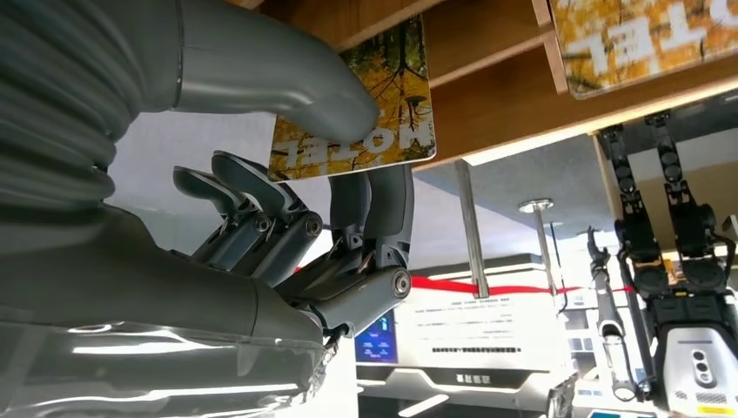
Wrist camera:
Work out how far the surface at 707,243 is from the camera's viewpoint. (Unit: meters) ~1.54 m.
